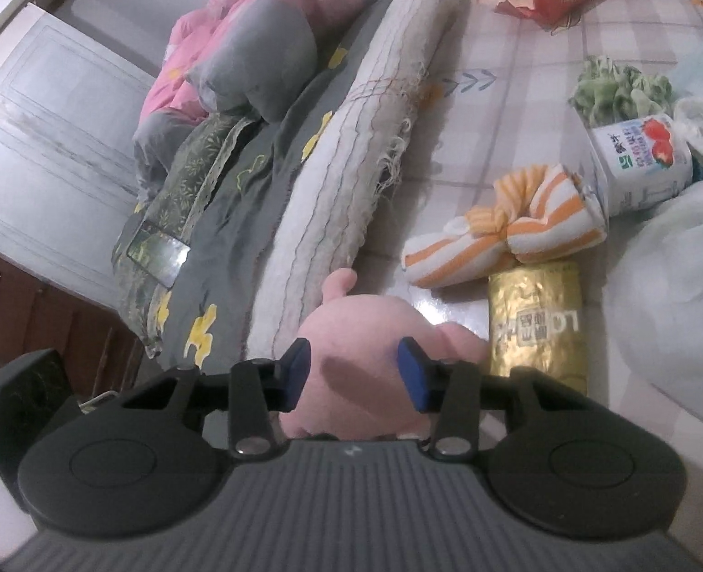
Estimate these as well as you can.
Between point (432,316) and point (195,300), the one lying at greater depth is point (195,300).
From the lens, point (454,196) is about 10.0 inches away.
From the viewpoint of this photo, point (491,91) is 10.5 inches away.
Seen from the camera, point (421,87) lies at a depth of 11.2 inches.
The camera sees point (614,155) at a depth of 5.0 inches.
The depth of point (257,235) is 12.6 inches.
